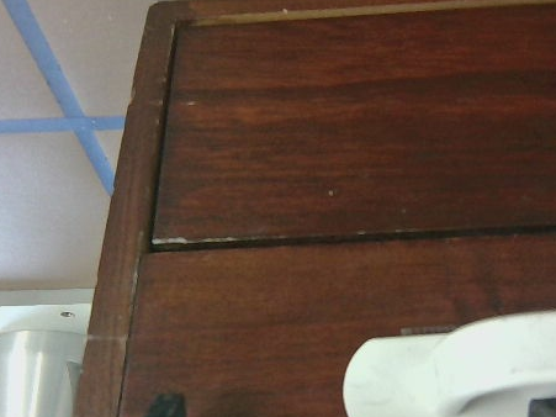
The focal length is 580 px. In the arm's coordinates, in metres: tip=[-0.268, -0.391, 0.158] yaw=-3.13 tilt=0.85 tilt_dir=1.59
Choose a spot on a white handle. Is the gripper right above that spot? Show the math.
White handle: at (504, 373)
Going straight down, the gripper lands at: (340, 6)
Error right in the picture ≈ 0.031 m
Error up in the picture ≈ 0.032 m (measured in the arm's xy plane; from this camera angle, the point appears below the landing spot)
Picture right, in the arm's axes = (cos(yaw), sin(yaw)) = (cos(-3.13), sin(-3.13)) = (-1.000, -0.012)
Picture up, in the arm's axes = (-sin(yaw), cos(yaw)) = (0.012, -1.000)
Move = error right * picture right + error up * picture up = 0.031 * (-1.000, -0.012) + 0.032 * (0.012, -1.000) = (-0.031, -0.032) m
New position = tip + move = (-0.268, -0.391) + (-0.031, -0.032) = (-0.299, -0.423) m
Length of the move = sqrt((-0.031)^2 + (-0.032)^2) = 0.045 m
Lined up (within 0.02 m)? 0.045 >= 0.02, so no
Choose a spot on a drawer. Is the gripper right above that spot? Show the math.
Drawer: at (258, 367)
Going straight down, the gripper lands at: (340, 6)
Error right in the picture ≈ -0.027 m
Error up in the picture ≈ 0.007 m (measured in the arm's xy plane; from this camera angle, the point appears below the landing spot)
Picture right, in the arm's axes = (cos(yaw), sin(yaw)) = (cos(-3.13), sin(-3.13)) = (-1.000, -0.012)
Picture up, in the arm's axes = (-sin(yaw), cos(yaw)) = (0.012, -1.000)
Move = error right * picture right + error up * picture up = -0.027 * (-1.000, -0.012) + 0.007 * (0.012, -1.000) = (0.027, -0.007) m
New position = tip + move = (-0.268, -0.391) + (0.027, -0.007) = (-0.241, -0.398) m
Length of the move = sqrt(0.027^2 + (-0.007)^2) = 0.028 m
Lined up (within 0.02 m)? 0.028 >= 0.02, so no
